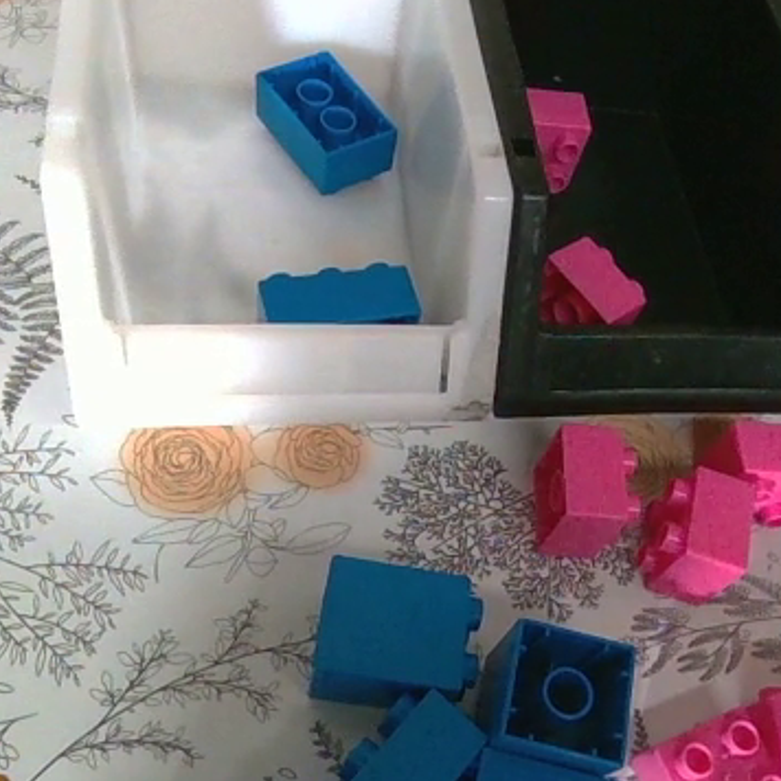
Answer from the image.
Q1. To pick up the blue brick at (x=319, y=112), how wide is it across? Reply in plain English.
A1. Measured across, the blue brick at (x=319, y=112) comes to 36 mm.

Q2. Check the length of the blue brick at (x=319, y=112). Reply in plain English.
A2. From one end to the other, the blue brick at (x=319, y=112) is roughly 53 mm.

Q3. Can you tell how far the pink brick at (x=586, y=507) is from the camera? Reply in plain English.
A3. The photo places the pink brick at (x=586, y=507) at a depth of 250 mm.

